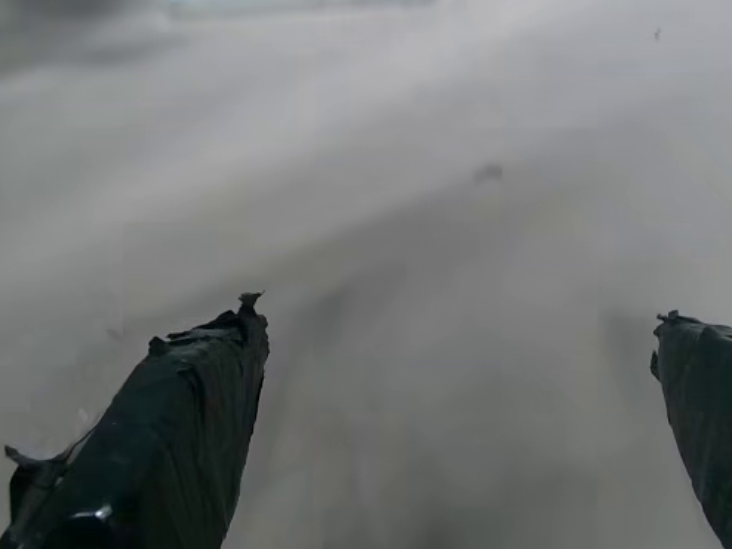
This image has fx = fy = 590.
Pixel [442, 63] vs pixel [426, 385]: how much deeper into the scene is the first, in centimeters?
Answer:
8.3
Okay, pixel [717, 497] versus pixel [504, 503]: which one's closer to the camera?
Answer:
pixel [717, 497]
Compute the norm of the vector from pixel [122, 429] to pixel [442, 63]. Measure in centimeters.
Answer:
17.0
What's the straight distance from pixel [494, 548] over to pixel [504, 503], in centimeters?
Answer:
0.8
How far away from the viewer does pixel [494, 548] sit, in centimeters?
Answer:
8.8
